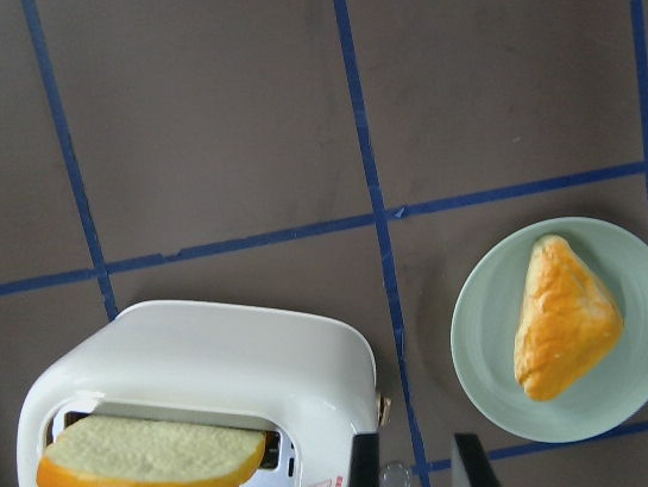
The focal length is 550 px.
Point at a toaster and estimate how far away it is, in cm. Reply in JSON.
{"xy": [283, 374], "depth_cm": 34.4}
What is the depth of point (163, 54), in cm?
44.3
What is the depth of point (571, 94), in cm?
46.1
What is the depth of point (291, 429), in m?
0.336
